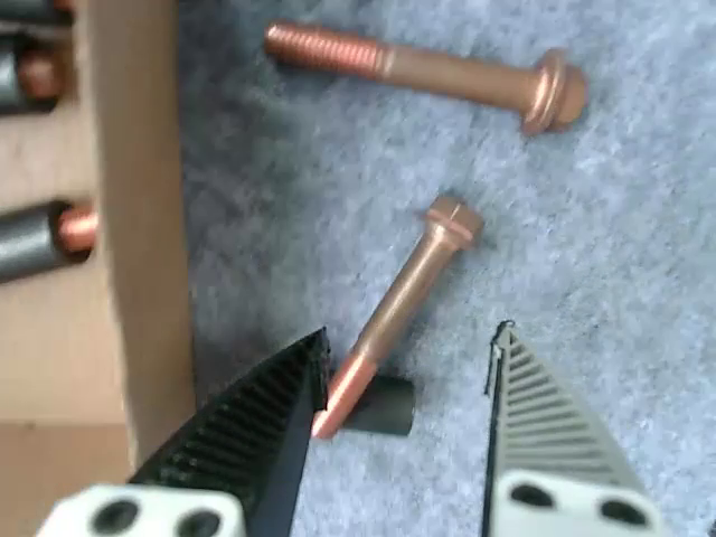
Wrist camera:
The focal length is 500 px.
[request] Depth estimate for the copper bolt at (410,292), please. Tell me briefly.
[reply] 141 millimeters.
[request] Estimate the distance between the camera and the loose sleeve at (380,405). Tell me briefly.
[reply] Somewhere near 153 millimeters.
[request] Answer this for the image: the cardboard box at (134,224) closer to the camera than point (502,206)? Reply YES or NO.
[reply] YES
